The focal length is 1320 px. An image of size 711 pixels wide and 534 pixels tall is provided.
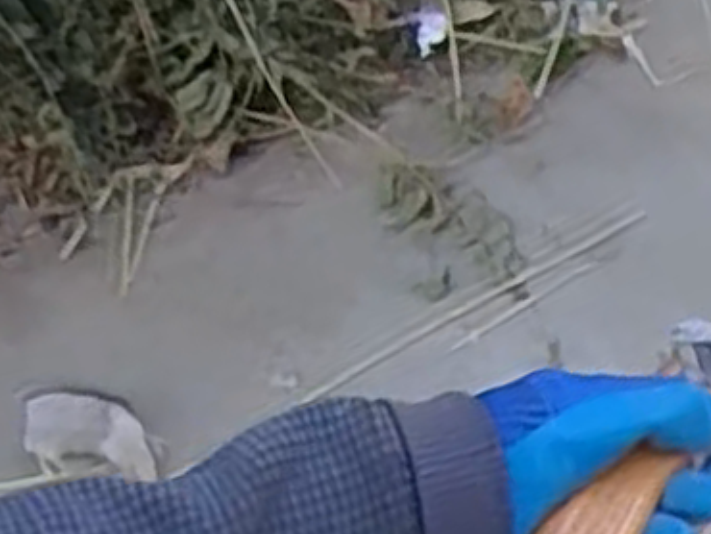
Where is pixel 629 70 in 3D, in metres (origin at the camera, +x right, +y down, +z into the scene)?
(0.349, -0.252, 1.658)

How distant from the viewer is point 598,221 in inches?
56.46

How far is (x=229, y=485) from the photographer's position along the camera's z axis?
0.419m

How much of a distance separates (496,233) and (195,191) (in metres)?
0.335

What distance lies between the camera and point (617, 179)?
1479 millimetres

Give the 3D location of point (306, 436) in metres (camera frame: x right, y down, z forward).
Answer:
(-0.015, 0.055, 0.432)

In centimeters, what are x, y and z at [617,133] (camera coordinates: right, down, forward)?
(30.9, -15.8, 153.3)

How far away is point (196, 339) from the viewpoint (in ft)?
4.398

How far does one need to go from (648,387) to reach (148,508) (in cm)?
17.8

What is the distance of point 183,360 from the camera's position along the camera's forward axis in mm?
1331

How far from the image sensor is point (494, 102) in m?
1.546

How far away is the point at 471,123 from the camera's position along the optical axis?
1.533m

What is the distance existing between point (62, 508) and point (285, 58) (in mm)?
1190

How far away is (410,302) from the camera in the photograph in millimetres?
1378

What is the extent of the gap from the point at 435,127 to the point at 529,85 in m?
0.125

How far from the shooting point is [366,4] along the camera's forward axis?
160.9cm

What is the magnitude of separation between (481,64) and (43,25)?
52.7 cm
